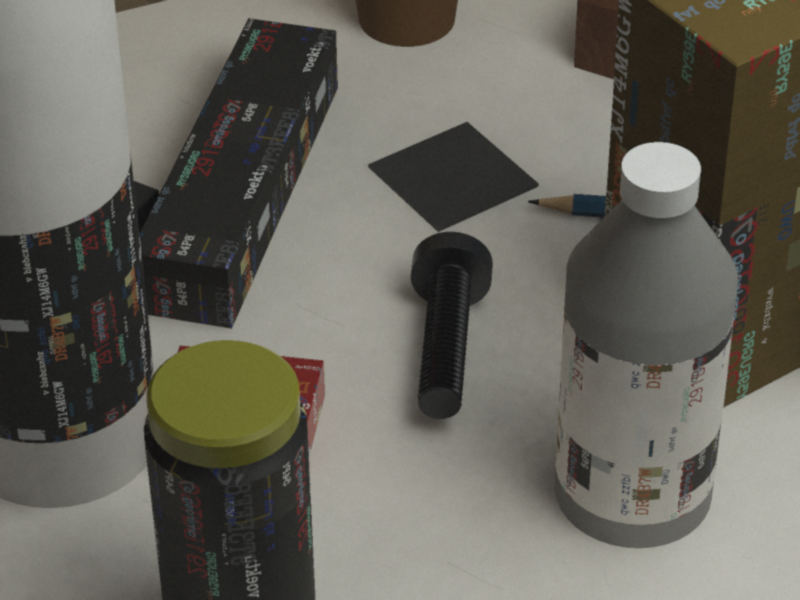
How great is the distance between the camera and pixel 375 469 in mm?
1032

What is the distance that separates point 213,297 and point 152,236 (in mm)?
40

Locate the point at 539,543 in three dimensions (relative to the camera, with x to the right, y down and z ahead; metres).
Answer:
(0.059, 0.103, 0.999)

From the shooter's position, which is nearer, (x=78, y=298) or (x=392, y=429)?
(x=78, y=298)

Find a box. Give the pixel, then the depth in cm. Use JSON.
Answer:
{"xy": [237, 172], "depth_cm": 112.4}

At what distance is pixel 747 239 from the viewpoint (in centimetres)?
99.2

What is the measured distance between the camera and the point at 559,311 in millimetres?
1107

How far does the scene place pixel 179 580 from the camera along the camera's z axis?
0.91 meters

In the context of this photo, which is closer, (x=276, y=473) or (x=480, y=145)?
(x=276, y=473)

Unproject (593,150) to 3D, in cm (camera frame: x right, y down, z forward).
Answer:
(9.8, -7.6, 119.7)

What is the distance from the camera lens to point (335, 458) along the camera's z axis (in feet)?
3.40

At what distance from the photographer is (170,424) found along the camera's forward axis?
86.1cm

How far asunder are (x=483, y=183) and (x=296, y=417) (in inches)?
12.85

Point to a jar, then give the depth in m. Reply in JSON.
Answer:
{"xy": [229, 475], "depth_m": 0.866}

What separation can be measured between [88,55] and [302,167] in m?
0.32

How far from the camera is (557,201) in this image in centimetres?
115.4

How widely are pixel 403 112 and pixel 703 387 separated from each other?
331mm

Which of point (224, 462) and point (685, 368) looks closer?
point (224, 462)

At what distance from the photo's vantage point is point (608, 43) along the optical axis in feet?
4.03
